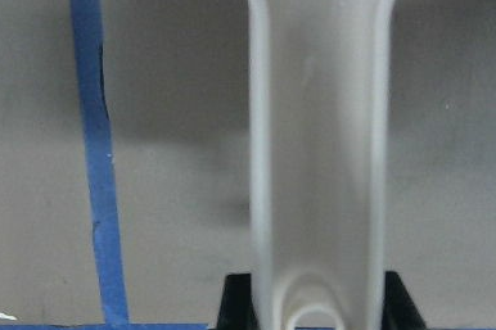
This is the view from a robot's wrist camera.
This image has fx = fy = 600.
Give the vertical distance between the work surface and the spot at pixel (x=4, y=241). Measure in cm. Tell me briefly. It's 0.0 cm up.
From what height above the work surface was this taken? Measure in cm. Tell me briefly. It's 20.6 cm up.
